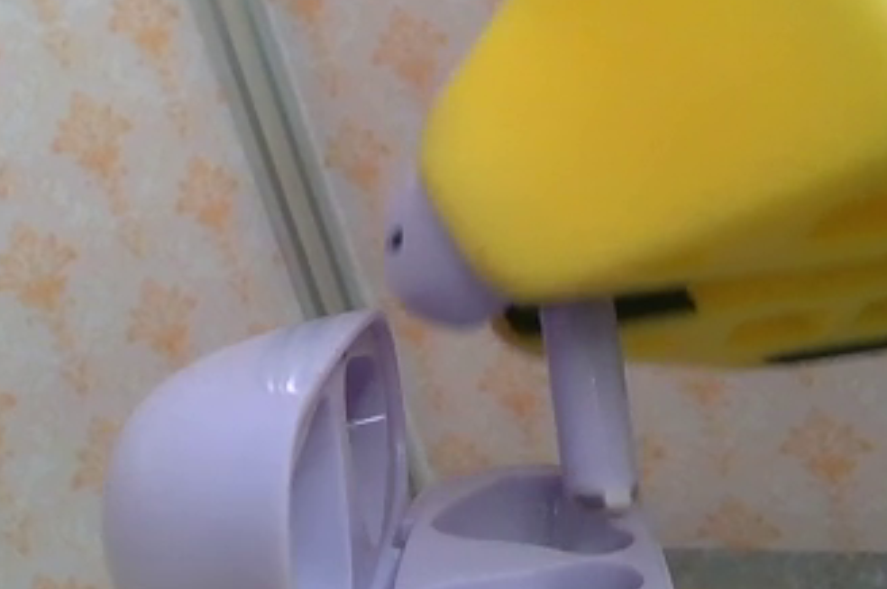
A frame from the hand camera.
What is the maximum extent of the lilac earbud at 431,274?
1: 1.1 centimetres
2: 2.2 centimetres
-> 1
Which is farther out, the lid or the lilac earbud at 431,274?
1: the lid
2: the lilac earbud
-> 2
